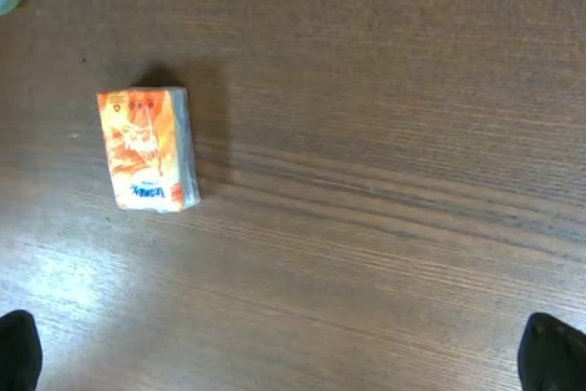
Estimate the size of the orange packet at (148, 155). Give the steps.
True size ≈ 7.5 cm
Endpoints: (140, 89), (156, 210)
Size in pixels = √((156 − 140)² + (210 − 89)²) = 122 px
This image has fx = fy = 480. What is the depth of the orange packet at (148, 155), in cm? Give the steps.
Depth = focal length × true size / size in pixels = 480 × 7.5 / 122 = 29.5 cm
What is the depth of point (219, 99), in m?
0.295
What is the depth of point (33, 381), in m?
0.095
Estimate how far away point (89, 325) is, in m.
0.372
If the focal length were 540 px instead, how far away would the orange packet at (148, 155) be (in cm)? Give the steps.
Depth = focal length × true size / size in pixels = 540 × 7.5 / 122 = 33.2 cm
